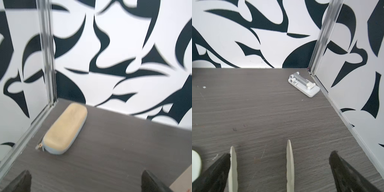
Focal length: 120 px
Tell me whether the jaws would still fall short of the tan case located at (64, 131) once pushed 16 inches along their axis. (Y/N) N
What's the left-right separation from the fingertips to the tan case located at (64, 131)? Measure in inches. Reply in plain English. Should be 2.0 inches to the left.
